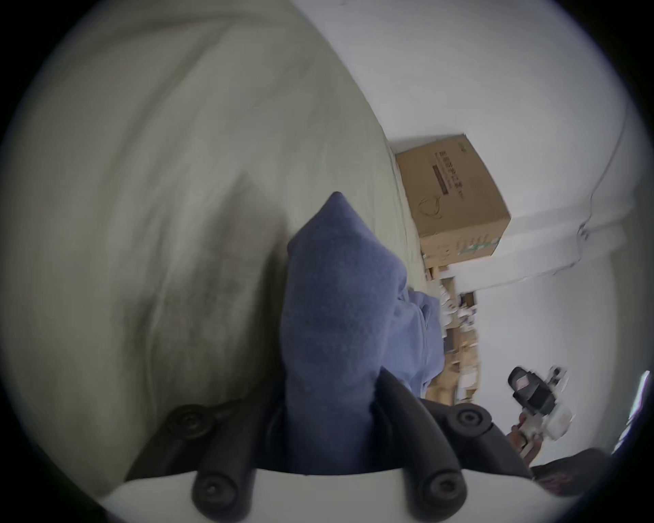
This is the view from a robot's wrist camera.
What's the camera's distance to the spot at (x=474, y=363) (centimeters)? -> 181.2
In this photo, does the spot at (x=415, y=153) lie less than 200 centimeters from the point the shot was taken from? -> Yes
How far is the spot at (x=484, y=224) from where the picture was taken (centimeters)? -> 67.6
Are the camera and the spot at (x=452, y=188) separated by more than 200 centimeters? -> No
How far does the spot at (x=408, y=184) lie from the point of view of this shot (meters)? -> 0.936
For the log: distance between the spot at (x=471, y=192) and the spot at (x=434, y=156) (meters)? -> 0.323
